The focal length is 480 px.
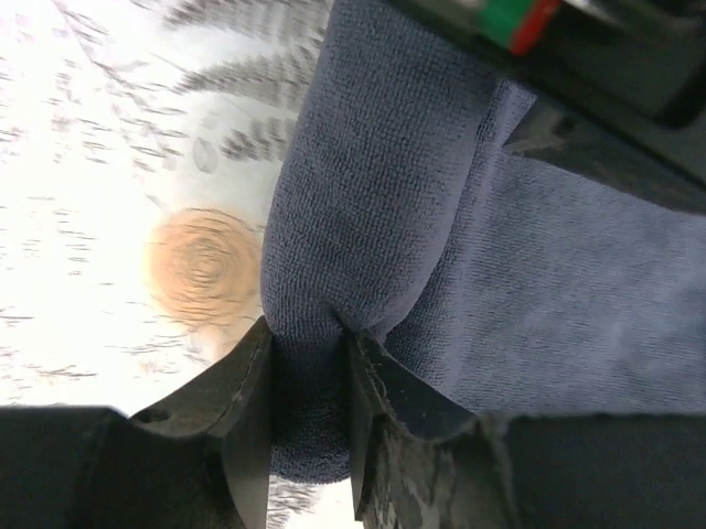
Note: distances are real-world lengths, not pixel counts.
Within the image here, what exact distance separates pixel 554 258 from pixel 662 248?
1.69 inches

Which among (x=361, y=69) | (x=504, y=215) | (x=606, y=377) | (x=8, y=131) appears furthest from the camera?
(x=606, y=377)

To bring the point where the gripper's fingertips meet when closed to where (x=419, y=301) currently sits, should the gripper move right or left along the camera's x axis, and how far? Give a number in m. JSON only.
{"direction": "right", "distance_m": 0.035}

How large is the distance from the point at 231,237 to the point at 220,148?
0.03 m

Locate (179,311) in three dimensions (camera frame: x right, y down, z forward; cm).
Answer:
(-5.7, 1.5, 15.2)

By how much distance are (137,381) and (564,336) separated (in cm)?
15.2

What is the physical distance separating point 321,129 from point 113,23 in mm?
71

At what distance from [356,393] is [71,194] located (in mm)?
104

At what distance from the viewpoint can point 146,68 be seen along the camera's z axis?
133 mm

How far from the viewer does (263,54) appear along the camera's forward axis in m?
0.14

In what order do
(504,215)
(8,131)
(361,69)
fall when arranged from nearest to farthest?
(361,69) < (8,131) < (504,215)

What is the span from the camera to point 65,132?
0.432 feet

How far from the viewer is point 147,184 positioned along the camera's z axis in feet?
0.46

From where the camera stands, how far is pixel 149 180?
0.14 meters

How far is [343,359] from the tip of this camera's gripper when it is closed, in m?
0.03

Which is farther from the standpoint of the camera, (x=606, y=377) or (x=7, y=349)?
(x=606, y=377)

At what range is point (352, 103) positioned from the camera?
107 millimetres

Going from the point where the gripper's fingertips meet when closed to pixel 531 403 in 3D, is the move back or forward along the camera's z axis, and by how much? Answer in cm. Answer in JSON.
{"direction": "forward", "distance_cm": 3.5}

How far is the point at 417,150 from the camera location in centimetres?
11.0

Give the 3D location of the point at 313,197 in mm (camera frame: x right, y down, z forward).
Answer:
(-10, -16, 114)

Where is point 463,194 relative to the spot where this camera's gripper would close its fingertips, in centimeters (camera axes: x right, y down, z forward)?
(4.8, -4.1, 0.4)

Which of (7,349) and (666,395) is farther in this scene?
(666,395)

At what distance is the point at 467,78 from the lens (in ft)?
0.35

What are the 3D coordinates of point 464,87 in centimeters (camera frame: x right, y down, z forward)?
(2.4, -3.9, 10.7)

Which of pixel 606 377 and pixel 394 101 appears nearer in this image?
pixel 394 101

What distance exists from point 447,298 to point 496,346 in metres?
0.03

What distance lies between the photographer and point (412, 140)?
0.11 m
